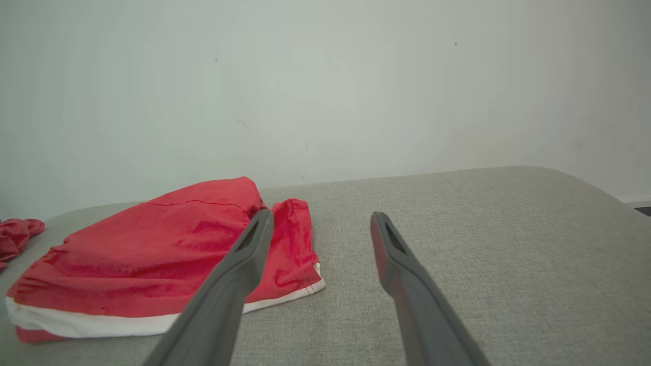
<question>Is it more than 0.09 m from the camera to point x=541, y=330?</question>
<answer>yep</answer>
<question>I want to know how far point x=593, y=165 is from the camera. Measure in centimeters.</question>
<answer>62.3 cm.</answer>
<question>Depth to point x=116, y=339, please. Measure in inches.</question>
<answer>Somewhere near 7.9 in.</answer>
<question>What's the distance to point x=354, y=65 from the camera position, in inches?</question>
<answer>The camera is 21.9 in from point x=354, y=65.</answer>
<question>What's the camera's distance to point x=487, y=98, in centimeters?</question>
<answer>Depth: 56.2 cm.</answer>
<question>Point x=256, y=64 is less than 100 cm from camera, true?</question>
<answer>yep</answer>
